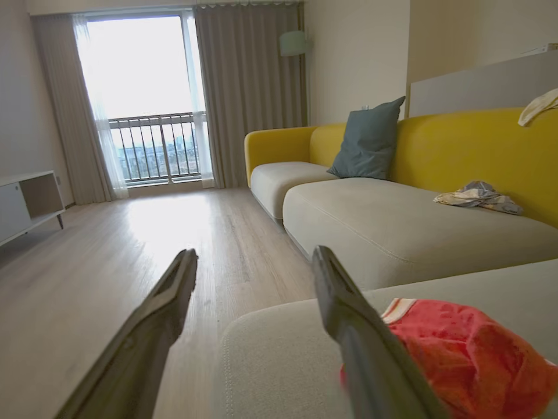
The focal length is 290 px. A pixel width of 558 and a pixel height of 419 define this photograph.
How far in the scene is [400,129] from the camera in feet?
5.009

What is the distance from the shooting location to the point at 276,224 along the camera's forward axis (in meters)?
2.010

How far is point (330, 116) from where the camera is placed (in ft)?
10.059

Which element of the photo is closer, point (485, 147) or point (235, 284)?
point (485, 147)

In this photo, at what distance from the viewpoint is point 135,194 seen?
133.67 inches

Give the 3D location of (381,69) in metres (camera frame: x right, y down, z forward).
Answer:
(0.734, -1.004, 2.143)

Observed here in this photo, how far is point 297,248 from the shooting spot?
163.3cm

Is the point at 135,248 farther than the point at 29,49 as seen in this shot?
No

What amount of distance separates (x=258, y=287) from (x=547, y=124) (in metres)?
1.110

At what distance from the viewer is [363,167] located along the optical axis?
161.0cm

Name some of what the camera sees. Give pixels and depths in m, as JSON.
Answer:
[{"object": "yellow sofa", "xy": [491, 152], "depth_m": 1.045}]

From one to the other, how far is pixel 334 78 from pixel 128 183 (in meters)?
2.656

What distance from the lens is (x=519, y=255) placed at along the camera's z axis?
2.381 feet

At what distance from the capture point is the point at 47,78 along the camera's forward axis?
2.777 metres

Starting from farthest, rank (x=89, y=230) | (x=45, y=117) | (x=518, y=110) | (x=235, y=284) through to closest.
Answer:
(x=45, y=117)
(x=89, y=230)
(x=235, y=284)
(x=518, y=110)

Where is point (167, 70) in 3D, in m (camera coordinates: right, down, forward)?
(-1.309, -1.625, 3.272)

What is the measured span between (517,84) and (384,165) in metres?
0.593

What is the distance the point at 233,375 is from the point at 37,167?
3.104 meters
